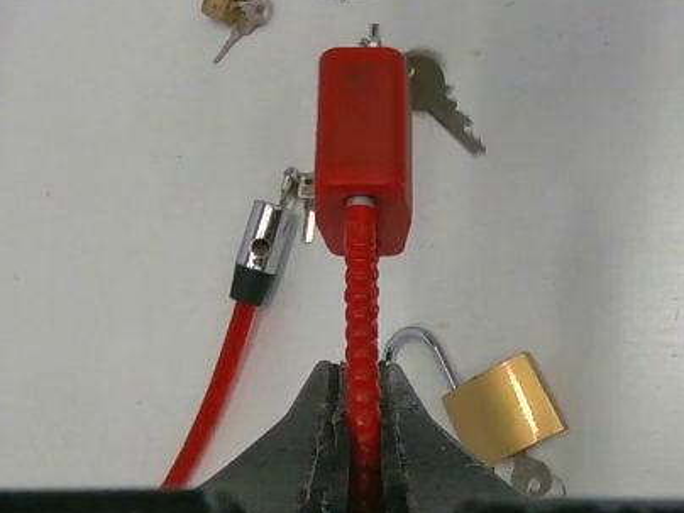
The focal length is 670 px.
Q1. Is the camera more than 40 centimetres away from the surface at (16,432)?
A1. yes

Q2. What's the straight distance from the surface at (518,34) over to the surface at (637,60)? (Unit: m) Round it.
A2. about 0.06 metres

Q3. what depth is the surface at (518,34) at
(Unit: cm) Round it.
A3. about 34 centimetres

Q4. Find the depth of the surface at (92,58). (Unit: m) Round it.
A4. about 0.55 metres

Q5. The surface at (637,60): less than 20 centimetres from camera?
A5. no

